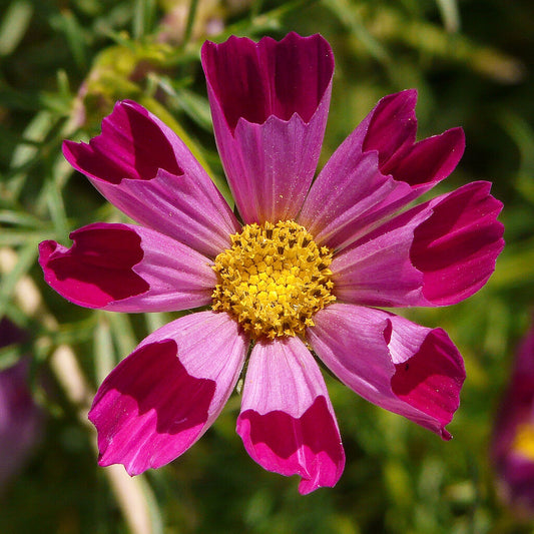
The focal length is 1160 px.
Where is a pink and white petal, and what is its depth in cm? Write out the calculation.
Position in the image: (269, 117)
Edges: (269, 219), (271, 39)
Apparent size = sqrt((271 - 269)^2 + (219 - 39)^2) = 180 px
Actual size: about 2.6 cm
Depth = focal length * actual size / apparent size = 1160 * 2.6 / 180 = 16.8 cm
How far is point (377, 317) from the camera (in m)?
0.164
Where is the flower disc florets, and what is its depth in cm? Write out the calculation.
Position in the image: (274, 279)
Edges: (212, 296), (331, 261)
Apparent size = sqrt((331 - 212)^2 + (296 - 261)^2) = 124 px
Actual size: about 1.9 cm
Depth = focal length * actual size / apparent size = 1160 * 1.9 / 124 = 17.8 cm
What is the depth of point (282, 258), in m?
0.178
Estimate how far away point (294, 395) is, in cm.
16.5
